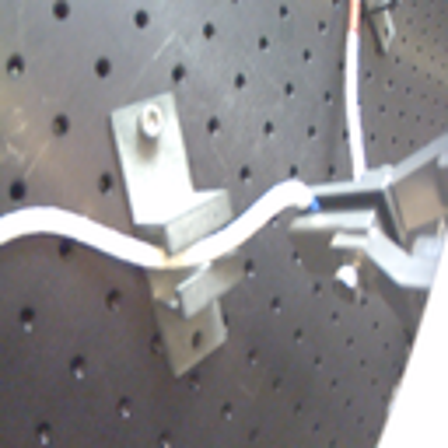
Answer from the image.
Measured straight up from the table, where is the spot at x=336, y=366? 0 mm
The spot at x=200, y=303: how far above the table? 28 mm
